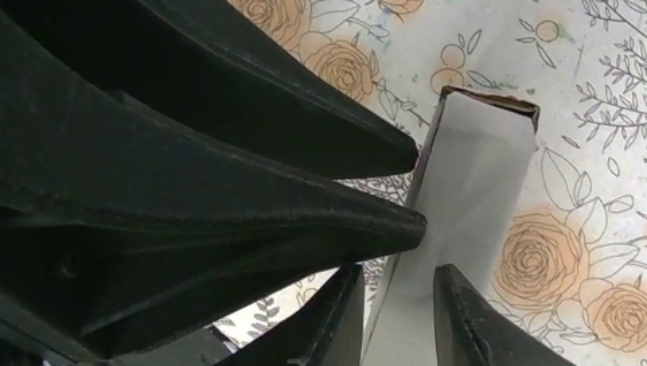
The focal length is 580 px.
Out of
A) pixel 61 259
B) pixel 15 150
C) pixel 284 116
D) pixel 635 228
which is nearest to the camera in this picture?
pixel 15 150

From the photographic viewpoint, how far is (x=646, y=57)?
0.205 meters

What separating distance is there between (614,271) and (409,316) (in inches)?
4.24

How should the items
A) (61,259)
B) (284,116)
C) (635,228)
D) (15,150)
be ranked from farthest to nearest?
(635,228) > (284,116) > (61,259) > (15,150)

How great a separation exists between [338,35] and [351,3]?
13mm

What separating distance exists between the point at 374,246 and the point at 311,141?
0.029 meters

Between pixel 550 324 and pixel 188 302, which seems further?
pixel 550 324

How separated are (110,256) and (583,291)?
174 mm

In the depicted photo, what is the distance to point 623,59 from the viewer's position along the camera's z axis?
0.207 meters

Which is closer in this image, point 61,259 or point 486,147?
point 61,259

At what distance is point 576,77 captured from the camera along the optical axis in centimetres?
21.1

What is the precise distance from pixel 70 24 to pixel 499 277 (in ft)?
0.575

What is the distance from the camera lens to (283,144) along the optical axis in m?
0.140

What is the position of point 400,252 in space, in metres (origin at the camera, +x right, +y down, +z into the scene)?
(0.020, 0.018, 0.146)

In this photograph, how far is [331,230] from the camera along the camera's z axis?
5.01 inches

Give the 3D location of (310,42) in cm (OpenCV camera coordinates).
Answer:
(-0.4, -5.6, 23.6)

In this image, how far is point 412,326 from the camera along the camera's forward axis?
0.152 m

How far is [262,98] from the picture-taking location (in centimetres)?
12.4

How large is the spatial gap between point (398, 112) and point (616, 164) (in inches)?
3.40

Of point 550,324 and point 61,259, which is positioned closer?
point 61,259

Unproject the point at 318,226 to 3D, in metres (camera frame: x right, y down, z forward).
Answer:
(-0.001, 0.009, 0.124)

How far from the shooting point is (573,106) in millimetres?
212

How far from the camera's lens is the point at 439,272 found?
132 mm
